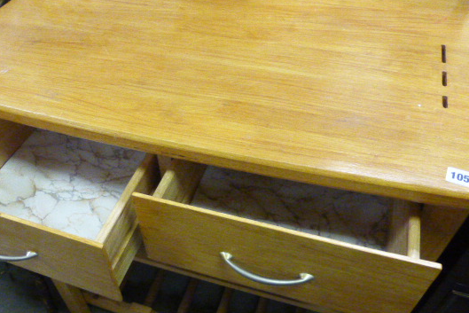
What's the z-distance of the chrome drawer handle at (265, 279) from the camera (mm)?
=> 755 mm
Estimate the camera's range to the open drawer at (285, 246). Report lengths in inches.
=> 27.9 in
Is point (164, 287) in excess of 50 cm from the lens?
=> Yep
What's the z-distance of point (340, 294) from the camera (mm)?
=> 751 mm
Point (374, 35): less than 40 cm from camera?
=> Nope
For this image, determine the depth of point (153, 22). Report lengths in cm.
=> 91.2 cm
